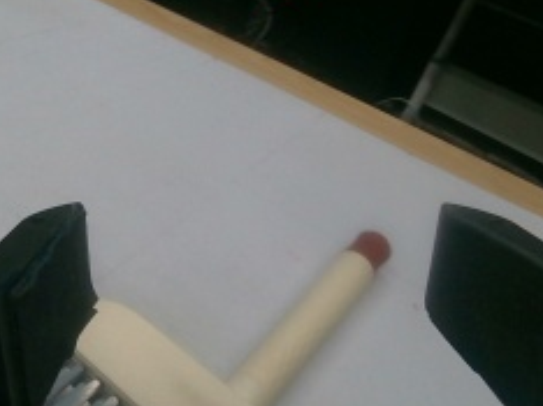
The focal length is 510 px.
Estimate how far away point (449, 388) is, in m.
0.240
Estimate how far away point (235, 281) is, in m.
0.265
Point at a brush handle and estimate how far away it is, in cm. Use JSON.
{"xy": [272, 365], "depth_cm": 22.7}
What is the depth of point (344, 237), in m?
0.312
